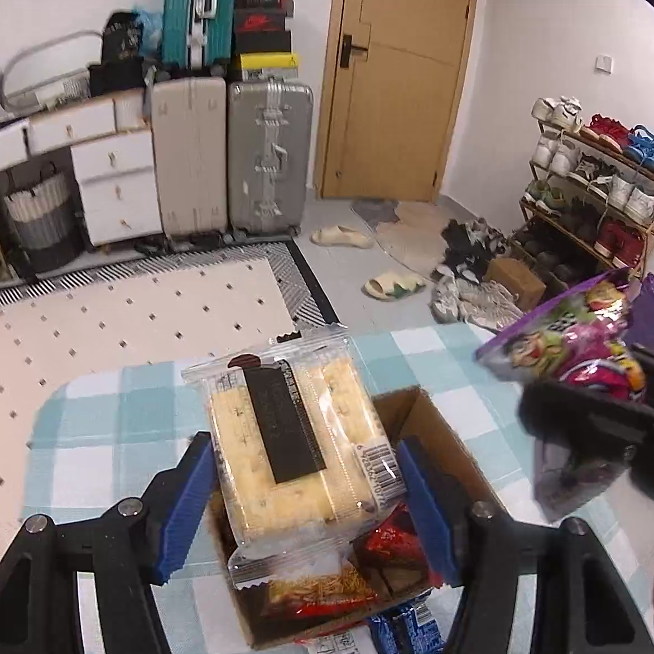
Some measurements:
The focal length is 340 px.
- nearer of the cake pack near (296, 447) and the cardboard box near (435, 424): The cake pack.
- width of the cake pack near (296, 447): 6 centimetres.
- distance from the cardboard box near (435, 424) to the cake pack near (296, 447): 20 centimetres.
